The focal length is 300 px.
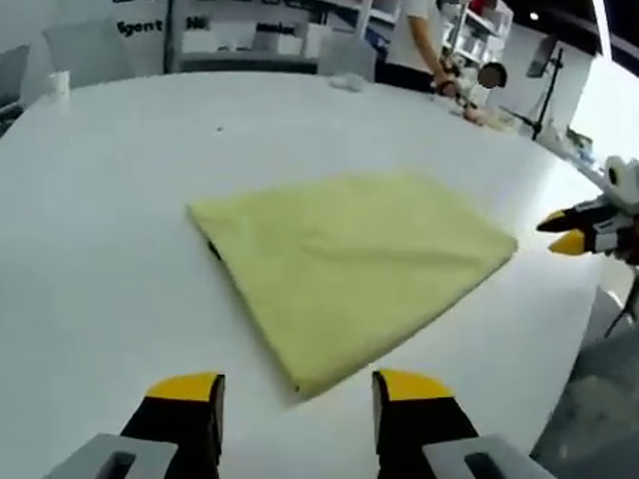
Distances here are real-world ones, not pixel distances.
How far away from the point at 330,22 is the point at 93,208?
3144 mm

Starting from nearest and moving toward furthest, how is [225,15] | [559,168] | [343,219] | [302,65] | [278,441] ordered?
[278,441], [343,219], [559,168], [225,15], [302,65]

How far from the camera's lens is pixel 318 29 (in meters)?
2.055

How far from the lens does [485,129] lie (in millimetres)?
1119

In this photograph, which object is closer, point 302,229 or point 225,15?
point 302,229

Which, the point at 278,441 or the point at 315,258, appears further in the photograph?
the point at 315,258

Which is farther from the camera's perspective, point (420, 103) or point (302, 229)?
point (420, 103)

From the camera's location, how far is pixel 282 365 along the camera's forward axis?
19.2 centimetres

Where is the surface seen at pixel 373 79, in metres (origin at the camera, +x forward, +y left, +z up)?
(2.081, -0.428, 1.224)

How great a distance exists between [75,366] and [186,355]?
0.280 ft

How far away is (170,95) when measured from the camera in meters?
0.620

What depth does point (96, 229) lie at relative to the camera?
24.2 centimetres

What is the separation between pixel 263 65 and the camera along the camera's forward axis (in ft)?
7.907

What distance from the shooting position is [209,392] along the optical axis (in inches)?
3.20

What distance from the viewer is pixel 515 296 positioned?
0.978 ft

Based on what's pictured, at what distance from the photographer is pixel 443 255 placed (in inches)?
12.84

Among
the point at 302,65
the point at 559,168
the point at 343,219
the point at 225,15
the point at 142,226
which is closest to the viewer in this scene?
the point at 142,226

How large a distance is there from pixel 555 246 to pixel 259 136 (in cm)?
46.6

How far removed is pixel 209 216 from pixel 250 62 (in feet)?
8.584

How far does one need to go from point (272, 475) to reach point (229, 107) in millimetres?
633

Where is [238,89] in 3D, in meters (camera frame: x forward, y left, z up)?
(0.731, 0.217, 0.407)

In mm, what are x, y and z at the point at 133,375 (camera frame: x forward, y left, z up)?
(156, 120, -89)

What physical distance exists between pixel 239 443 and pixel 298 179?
12.26 inches
